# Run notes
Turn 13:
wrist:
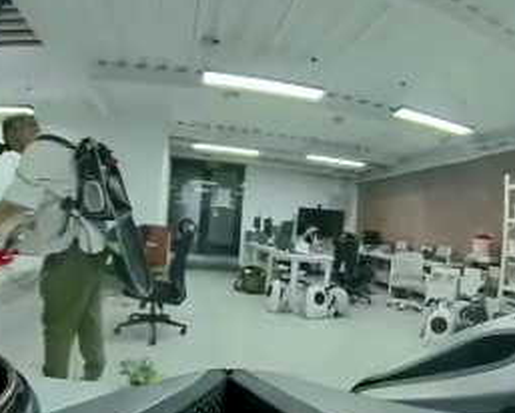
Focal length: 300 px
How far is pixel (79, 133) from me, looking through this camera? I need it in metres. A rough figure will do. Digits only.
4.1

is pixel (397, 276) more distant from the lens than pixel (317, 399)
Yes.

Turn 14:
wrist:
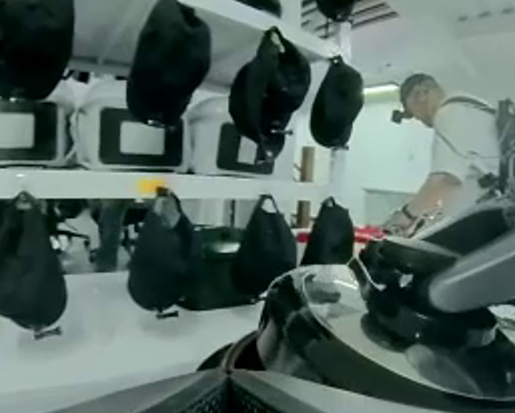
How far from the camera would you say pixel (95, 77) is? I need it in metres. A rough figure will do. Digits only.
1.0

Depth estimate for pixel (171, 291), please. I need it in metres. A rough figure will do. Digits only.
0.6

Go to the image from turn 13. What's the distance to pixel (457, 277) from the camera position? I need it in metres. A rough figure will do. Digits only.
3.9

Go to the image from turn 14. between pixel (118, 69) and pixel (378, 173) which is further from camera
pixel (378, 173)

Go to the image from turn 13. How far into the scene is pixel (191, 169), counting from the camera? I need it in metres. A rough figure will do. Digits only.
5.1

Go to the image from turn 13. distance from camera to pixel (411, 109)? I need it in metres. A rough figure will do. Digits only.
3.3

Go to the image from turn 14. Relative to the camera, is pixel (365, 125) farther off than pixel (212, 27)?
Yes.

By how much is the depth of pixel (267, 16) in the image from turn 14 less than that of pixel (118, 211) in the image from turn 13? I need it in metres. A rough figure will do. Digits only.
0.7

